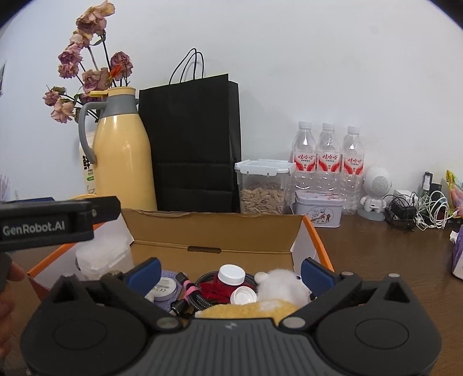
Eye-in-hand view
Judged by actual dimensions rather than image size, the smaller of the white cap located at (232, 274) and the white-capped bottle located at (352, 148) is the white cap.
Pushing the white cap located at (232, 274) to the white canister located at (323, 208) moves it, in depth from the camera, farther
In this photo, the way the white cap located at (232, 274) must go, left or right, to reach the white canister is right.
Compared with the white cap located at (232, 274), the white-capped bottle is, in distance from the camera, farther.
